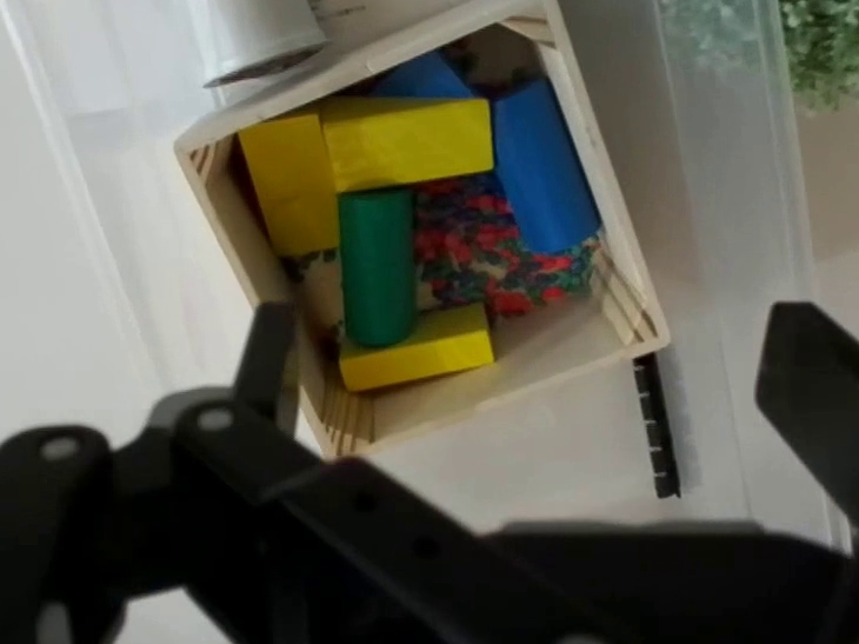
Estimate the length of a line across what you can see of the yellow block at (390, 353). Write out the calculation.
Physical span ≈ 6.0 cm
Edges: (339, 365), (487, 332)
Span in the image = sqrt((487 - 339)^2 + (365 - 332)^2) = 152 px
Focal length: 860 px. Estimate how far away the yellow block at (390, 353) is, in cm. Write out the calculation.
Depth = focal length * physical span / span in the image = 860 * 6.0 / 152 = 33.9 cm
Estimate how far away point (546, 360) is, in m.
0.322
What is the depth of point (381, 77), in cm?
32.0
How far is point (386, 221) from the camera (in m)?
0.325
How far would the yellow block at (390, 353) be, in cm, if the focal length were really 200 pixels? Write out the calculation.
Depth = focal length * physical span / span in the image = 200 * 6.0 / 152 = 7.9 cm
